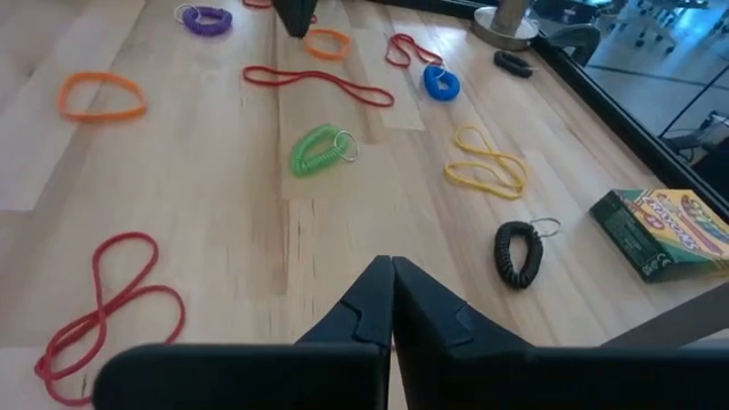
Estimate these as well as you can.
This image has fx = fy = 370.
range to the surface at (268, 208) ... 10 inches.
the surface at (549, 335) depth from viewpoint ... 9 inches.
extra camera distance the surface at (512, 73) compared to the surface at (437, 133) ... 5 inches.
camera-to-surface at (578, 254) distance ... 11 inches.
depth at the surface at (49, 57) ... 12 inches.
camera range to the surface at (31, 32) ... 12 inches.
